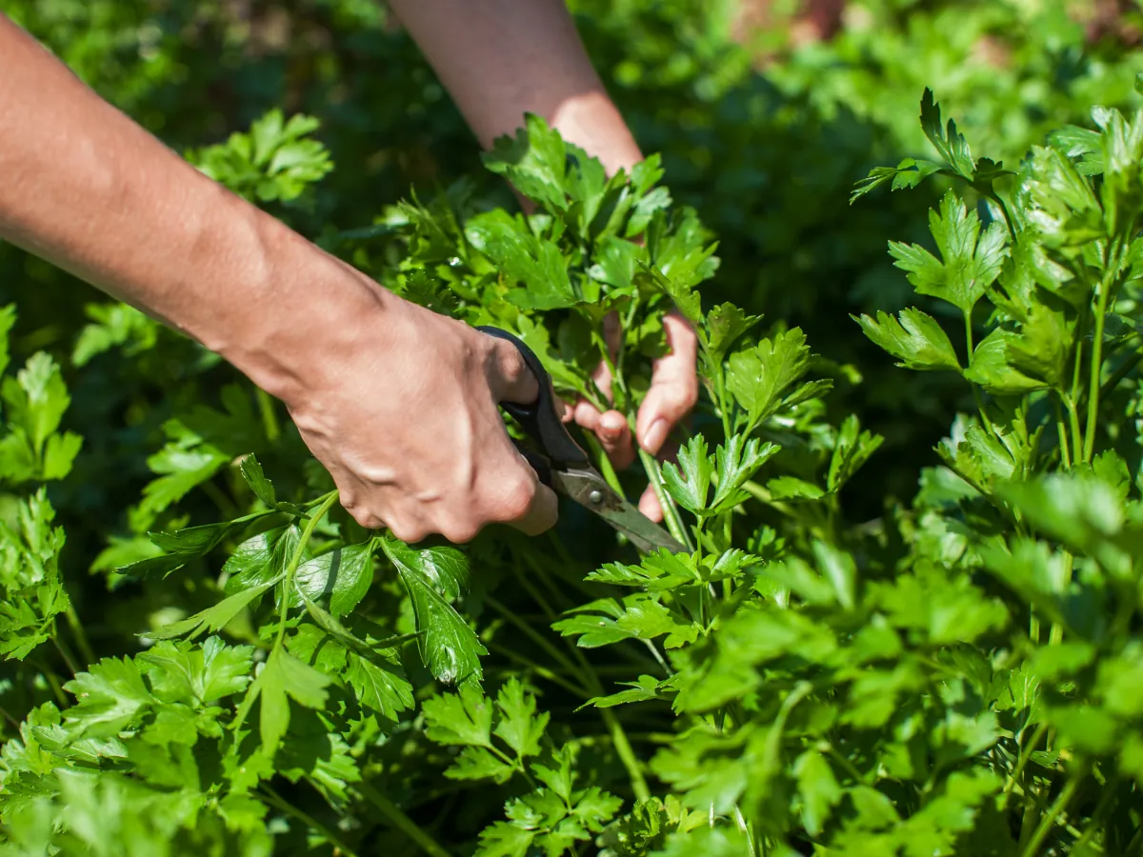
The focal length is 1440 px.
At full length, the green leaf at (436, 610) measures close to 64 mm.
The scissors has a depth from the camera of 602 mm.
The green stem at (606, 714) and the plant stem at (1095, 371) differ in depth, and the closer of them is the plant stem.
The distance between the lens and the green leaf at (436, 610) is 566 mm.
